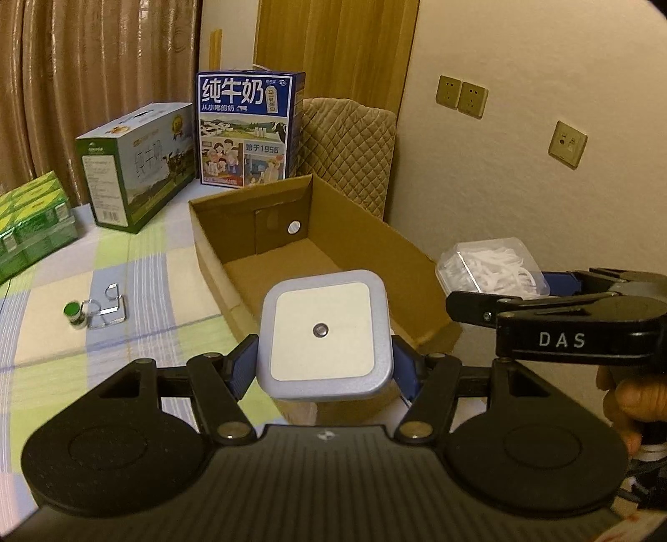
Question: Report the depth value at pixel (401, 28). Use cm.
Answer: 72.0

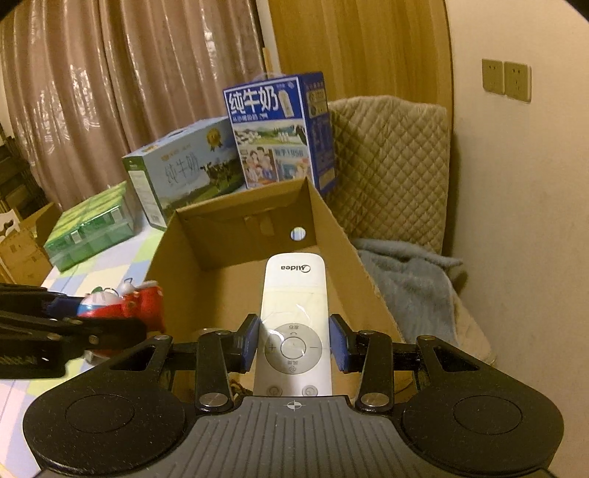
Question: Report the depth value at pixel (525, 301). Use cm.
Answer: 51.4

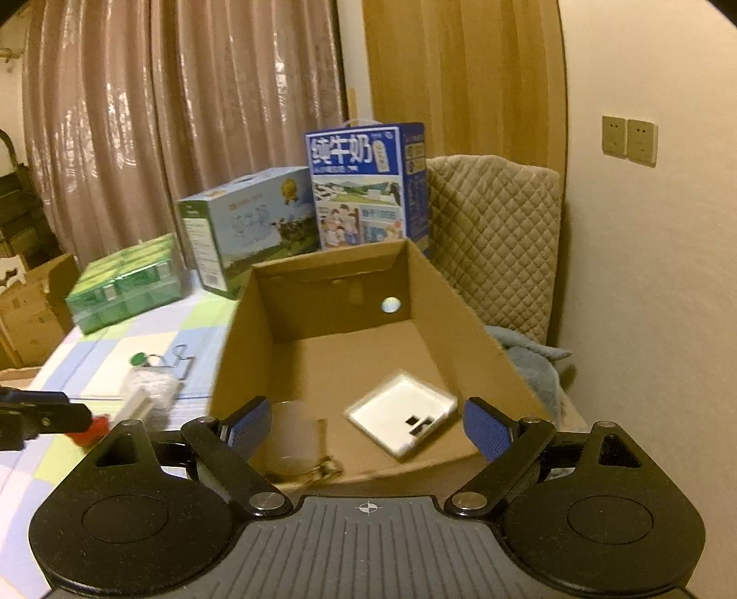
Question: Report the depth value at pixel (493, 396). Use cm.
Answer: 25.6

